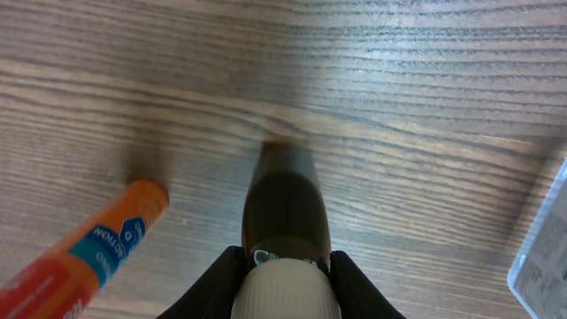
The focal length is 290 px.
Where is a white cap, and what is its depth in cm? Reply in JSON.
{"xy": [286, 291], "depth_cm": 7.0}
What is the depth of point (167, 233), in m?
0.191
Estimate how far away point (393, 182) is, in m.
0.169
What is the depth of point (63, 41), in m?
0.151
